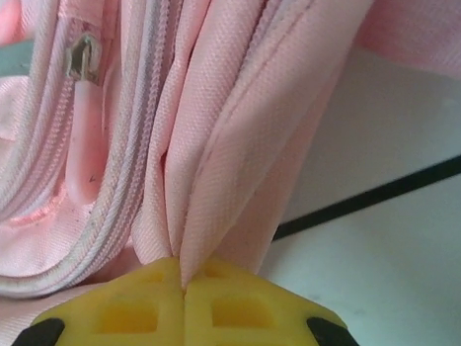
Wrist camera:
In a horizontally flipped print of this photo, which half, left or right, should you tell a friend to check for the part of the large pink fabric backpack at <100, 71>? right
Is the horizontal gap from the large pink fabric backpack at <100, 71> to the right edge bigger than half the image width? yes
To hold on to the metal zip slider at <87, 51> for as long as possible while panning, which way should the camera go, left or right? left
